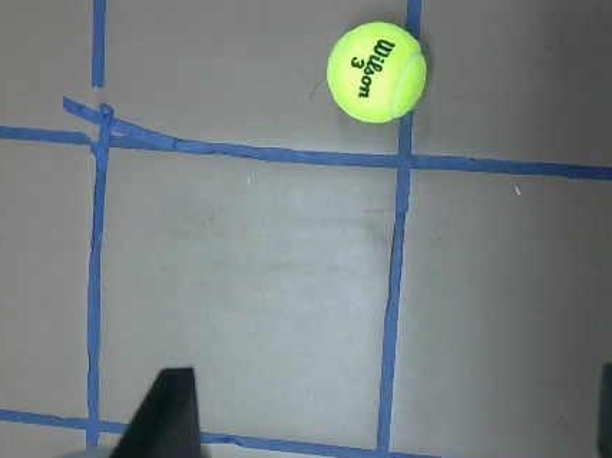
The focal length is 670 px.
How far off is pixel (539, 55) from pixel (331, 236)? Use cm.
Approximately 20.3 centimetres.
How far into the scene is pixel (331, 236), counting from the camera? Use cm.
51.4 centimetres, roughly.
What depth does the camera see pixel (45, 444) at? Use cm.
Its depth is about 57.9 centimetres.
how far is pixel (409, 32) from pixel (45, 444) in real life
Use cm.
Approximately 44.7 centimetres.
